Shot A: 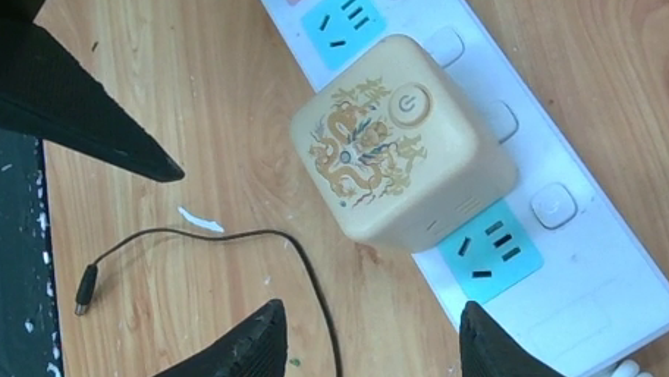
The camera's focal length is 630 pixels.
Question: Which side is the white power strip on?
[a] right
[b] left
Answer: a

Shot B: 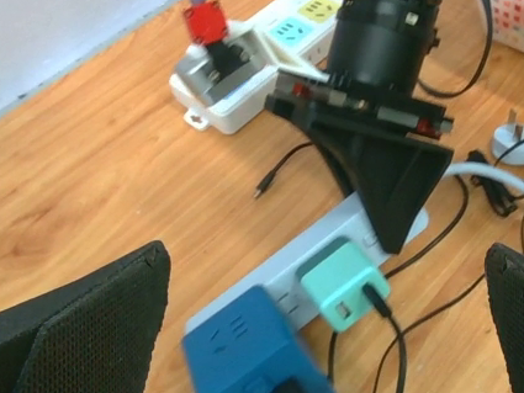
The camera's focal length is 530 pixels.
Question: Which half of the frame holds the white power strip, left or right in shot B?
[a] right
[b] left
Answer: a

